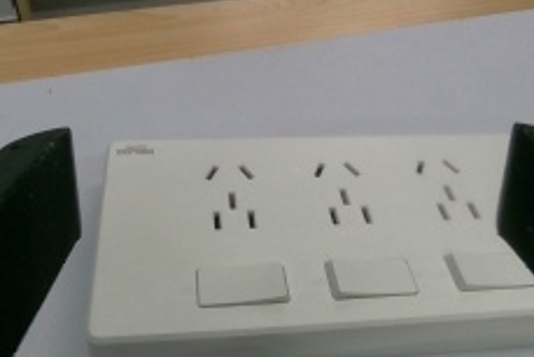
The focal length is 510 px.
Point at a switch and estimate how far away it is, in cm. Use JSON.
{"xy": [234, 285], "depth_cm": 16.5}
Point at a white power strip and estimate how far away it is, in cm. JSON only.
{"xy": [297, 250], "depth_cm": 17.9}
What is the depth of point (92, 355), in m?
0.157
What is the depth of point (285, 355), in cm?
16.6
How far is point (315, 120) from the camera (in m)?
0.270
